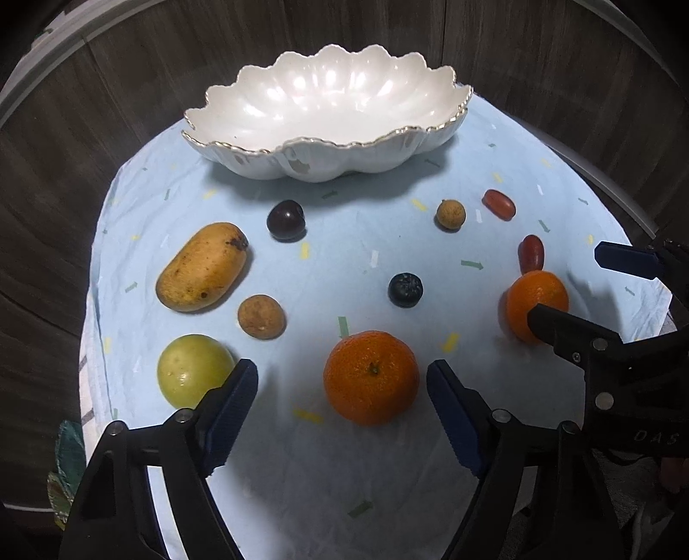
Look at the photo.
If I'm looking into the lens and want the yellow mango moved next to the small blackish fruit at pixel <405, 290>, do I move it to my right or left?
left
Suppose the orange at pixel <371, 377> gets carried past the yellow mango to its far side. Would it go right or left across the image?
left
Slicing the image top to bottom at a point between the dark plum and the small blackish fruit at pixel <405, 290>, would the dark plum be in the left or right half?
left
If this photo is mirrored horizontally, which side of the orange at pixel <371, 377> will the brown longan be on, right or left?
right
